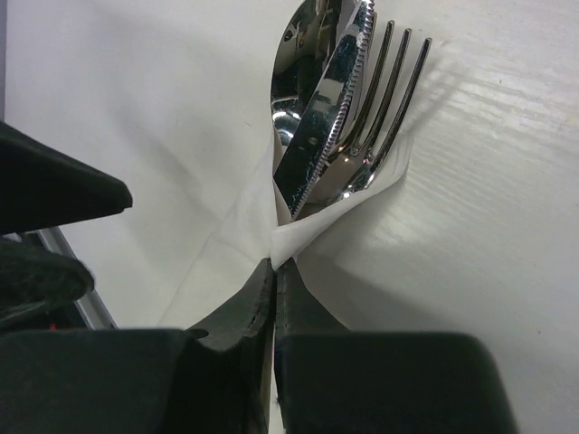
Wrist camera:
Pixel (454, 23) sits 107 mm from the camera.
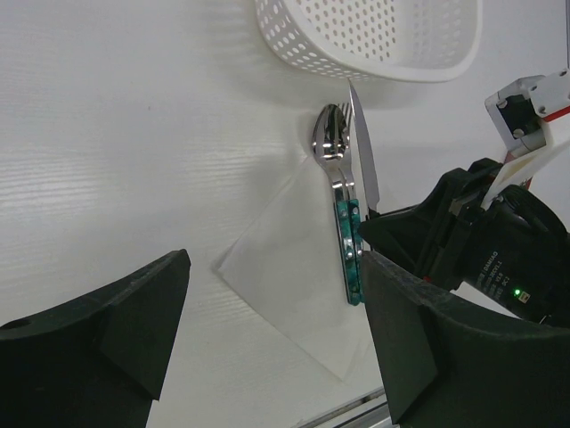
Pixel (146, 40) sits 281 mm from the camera.
